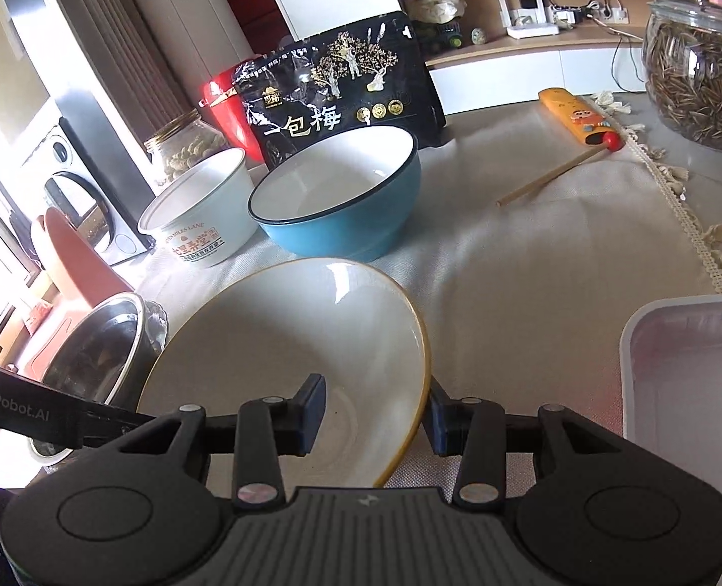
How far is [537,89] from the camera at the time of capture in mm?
1286

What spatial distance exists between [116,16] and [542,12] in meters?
1.845

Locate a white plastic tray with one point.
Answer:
(697, 388)

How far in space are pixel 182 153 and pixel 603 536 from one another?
0.537 metres

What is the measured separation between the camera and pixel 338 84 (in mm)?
384

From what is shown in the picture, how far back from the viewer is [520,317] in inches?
8.34

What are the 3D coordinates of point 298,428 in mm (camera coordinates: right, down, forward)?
(-17, 36, 94)

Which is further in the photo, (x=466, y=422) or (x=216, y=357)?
(x=216, y=357)

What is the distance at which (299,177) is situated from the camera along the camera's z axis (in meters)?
0.324

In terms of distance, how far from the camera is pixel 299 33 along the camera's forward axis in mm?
1272

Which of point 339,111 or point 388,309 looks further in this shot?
point 339,111

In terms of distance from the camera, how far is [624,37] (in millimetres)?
1020

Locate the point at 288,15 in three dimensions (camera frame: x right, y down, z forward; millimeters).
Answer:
(-302, -1134, 1208)

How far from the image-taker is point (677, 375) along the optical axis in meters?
0.143

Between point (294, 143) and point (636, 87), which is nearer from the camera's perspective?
point (294, 143)

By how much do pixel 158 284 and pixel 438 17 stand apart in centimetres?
152.1

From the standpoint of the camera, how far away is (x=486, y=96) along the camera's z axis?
1.365m

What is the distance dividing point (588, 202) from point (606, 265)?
0.071 m
